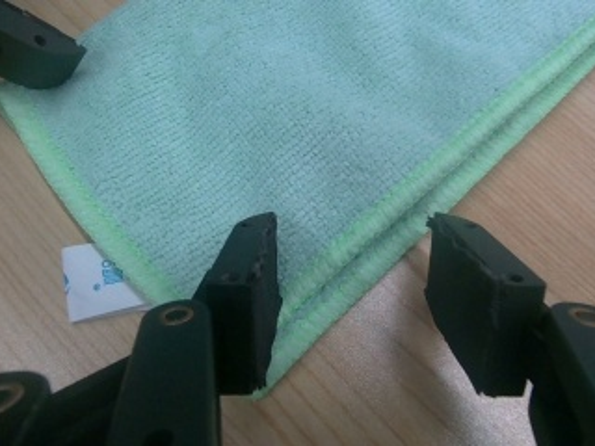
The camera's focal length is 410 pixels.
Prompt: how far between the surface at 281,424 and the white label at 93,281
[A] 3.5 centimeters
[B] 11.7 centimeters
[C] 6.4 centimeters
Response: [C]

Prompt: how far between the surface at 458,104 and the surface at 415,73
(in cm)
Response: 1.8 centimeters

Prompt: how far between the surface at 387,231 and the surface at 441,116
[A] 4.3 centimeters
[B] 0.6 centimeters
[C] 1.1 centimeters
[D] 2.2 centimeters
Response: [A]

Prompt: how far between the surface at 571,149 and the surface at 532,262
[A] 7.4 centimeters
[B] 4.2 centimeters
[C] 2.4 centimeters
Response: [B]

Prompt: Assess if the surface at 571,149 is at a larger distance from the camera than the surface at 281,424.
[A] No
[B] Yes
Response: [B]

